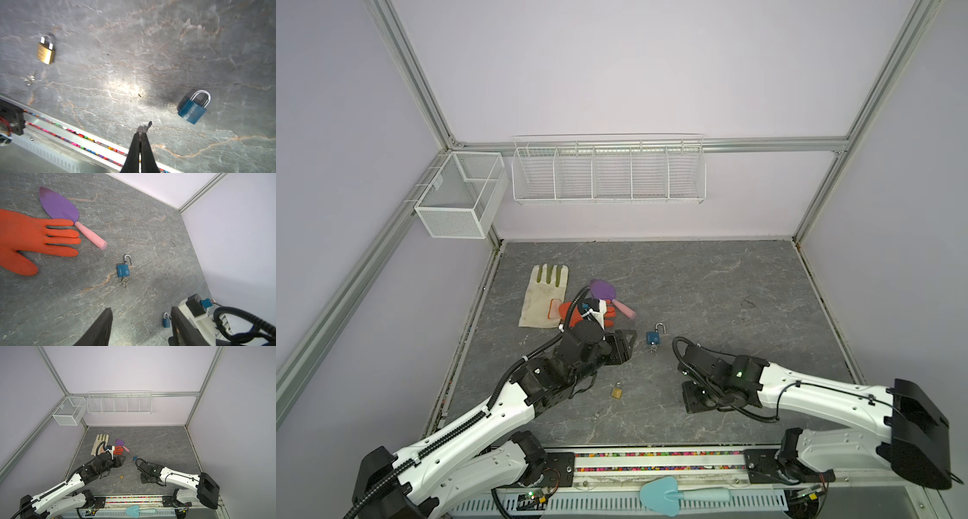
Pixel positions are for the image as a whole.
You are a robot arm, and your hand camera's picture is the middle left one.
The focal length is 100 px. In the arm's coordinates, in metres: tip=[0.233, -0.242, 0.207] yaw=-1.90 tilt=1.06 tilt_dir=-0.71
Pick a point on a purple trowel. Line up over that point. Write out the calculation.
Purple trowel: at (59, 206)
Spot straight below the gripper: (94, 313)
Error right in the picture ≈ -0.142 m
Error up in the picture ≈ 0.246 m
Picture right, in the arm's axes = (cos(yaw), sin(yaw)) = (cos(-1.90), sin(-1.90)) = (-0.323, -0.946)
Picture up, in the arm's axes = (-sin(yaw), cos(yaw)) = (0.946, -0.323)
Move = error right × picture right + error up × picture up = -0.142 × (-0.323, -0.946) + 0.246 × (0.946, -0.323) = (0.279, 0.055) m
New position = tip + move = (0.233, -0.242) + (0.279, 0.055) = (0.512, -0.187) m
Distance to move = √(0.279² + 0.055²) = 0.284 m
Lined up before the move (within 0.02 m)? 0.284 ≥ 0.02, so no
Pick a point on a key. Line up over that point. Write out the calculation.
Key: at (125, 281)
Spot straight below the gripper: (94, 313)
Error right in the picture ≈ 0.071 m
Error up in the picture ≈ 0.081 m
Picture right, in the arm's axes = (cos(yaw), sin(yaw)) = (cos(-1.90), sin(-1.90)) = (-0.323, -0.946)
Picture up, in the arm's axes = (-sin(yaw), cos(yaw)) = (0.946, -0.323)
Move = error right × picture right + error up × picture up = 0.071 × (-0.323, -0.946) + 0.081 × (0.946, -0.323) = (0.054, -0.093) m
New position = tip + move = (0.233, -0.242) + (0.054, -0.093) = (0.287, -0.335) m
Distance to move = √(0.054² + (-0.093)²) = 0.108 m
Lined up before the move (within 0.02 m)? 0.108 ≥ 0.02, so no
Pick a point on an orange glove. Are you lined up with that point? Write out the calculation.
Orange glove: at (29, 239)
Spot straight below the gripper: (94, 313)
Error right in the picture ≈ -0.157 m
Error up in the picture ≈ 0.129 m
Picture right, in the arm's axes = (cos(yaw), sin(yaw)) = (cos(-1.90), sin(-1.90)) = (-0.323, -0.946)
Picture up, in the arm's axes = (-sin(yaw), cos(yaw)) = (0.946, -0.323)
Move = error right × picture right + error up × picture up = -0.157 × (-0.323, -0.946) + 0.129 × (0.946, -0.323) = (0.173, 0.107) m
New position = tip + move = (0.233, -0.242) + (0.173, 0.107) = (0.406, -0.135) m
Distance to move = √(0.173² + 0.107²) = 0.203 m
Lined up (within 0.02 m)? 0.203 ≥ 0.02, so no
